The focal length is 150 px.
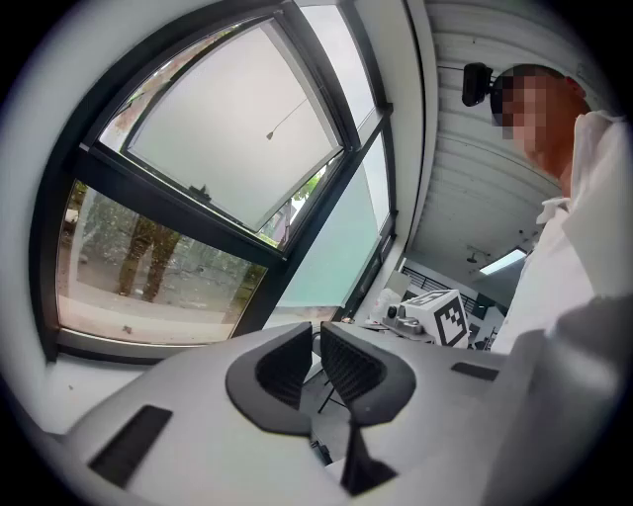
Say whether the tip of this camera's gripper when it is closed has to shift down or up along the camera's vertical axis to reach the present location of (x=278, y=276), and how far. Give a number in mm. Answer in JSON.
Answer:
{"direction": "down", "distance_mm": 73}

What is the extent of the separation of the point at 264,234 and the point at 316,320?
1.344m

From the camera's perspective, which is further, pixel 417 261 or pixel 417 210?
pixel 417 261

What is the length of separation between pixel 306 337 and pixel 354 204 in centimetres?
132.4

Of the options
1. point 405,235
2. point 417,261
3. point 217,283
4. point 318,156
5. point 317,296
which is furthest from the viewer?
point 417,261

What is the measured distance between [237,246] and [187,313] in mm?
461

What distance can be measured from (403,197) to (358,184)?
1.207 metres

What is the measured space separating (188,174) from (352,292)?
223.6 centimetres

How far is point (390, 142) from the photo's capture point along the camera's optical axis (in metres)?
1.240

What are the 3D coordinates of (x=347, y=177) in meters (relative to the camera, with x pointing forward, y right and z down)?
(0.806, 0.187, -0.433)

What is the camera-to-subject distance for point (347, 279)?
1.930m

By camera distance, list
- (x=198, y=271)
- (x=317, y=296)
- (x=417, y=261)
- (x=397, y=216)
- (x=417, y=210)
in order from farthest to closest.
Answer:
(x=417, y=261)
(x=397, y=216)
(x=417, y=210)
(x=317, y=296)
(x=198, y=271)

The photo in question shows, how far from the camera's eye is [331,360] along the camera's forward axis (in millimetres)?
90

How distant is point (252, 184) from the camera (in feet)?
2.366

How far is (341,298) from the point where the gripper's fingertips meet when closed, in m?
2.132

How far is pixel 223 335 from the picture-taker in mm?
734

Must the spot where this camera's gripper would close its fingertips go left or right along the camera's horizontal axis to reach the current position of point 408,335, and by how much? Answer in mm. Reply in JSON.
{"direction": "right", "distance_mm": 100}

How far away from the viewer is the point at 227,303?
77.6cm

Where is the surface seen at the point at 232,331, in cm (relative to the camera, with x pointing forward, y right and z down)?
(76.4, -49.3, 48.0)

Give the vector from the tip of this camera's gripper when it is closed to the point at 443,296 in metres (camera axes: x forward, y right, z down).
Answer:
(0.036, 0.149, 0.002)

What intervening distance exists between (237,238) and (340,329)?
52.5cm

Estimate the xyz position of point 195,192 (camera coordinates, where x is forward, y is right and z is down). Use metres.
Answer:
(0.547, -0.548, -0.272)

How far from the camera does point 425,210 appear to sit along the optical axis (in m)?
2.162

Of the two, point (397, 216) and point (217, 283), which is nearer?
point (217, 283)

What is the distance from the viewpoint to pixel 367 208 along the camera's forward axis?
150.7 centimetres

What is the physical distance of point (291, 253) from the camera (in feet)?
2.475
